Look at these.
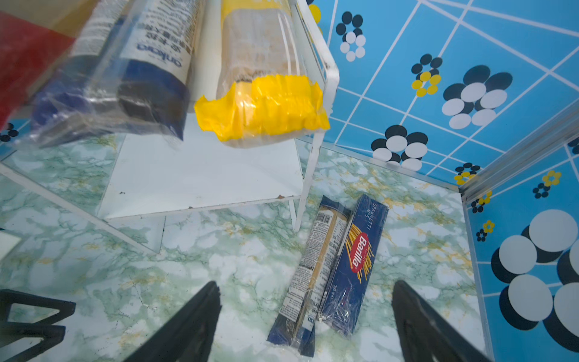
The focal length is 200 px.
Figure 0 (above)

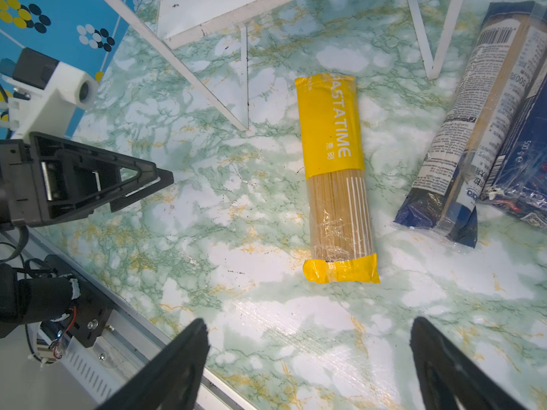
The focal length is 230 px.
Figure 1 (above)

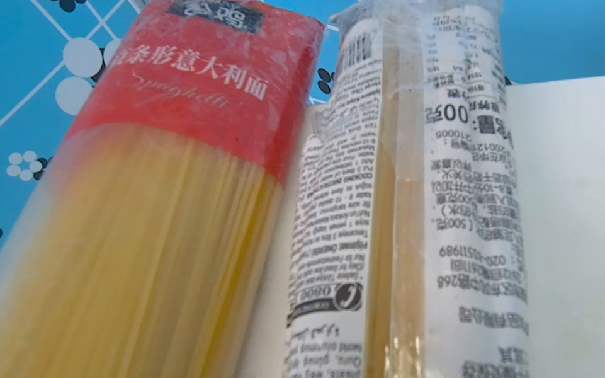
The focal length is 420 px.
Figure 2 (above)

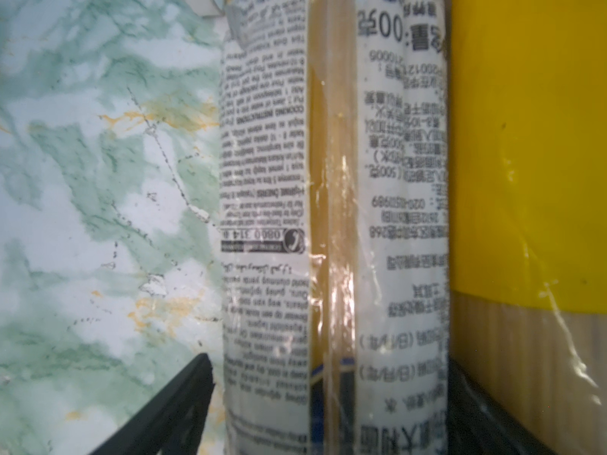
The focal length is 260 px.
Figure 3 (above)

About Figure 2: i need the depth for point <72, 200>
Approx. 5.7 inches.

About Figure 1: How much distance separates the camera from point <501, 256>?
Approx. 8.2 inches.

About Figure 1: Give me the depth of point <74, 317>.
Approx. 17.1 inches.

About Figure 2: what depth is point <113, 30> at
Approx. 25.8 inches.

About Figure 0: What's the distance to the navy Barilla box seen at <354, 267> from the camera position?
Approx. 15.5 inches.

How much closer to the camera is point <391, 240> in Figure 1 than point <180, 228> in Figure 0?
6.8 inches.

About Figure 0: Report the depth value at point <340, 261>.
Approx. 15.8 inches.

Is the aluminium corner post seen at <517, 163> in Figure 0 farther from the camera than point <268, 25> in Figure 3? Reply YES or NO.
YES.

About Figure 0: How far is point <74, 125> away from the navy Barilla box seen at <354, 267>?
Approx. 16.0 inches.

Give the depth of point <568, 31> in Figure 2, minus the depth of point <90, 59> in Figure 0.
7.9 inches.

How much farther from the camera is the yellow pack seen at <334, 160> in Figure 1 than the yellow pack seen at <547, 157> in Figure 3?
8.3 inches.

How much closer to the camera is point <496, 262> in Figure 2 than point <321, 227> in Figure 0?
13.3 inches.

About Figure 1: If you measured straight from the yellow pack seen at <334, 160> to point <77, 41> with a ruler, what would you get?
Approx. 27.3 inches.

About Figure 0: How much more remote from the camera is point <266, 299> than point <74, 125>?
Approx. 10.5 inches.

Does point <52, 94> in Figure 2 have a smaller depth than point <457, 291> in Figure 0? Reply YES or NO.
NO.

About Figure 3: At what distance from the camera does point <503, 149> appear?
Approx. 2.7 inches.

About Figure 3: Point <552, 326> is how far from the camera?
Approx. 2.5 inches.

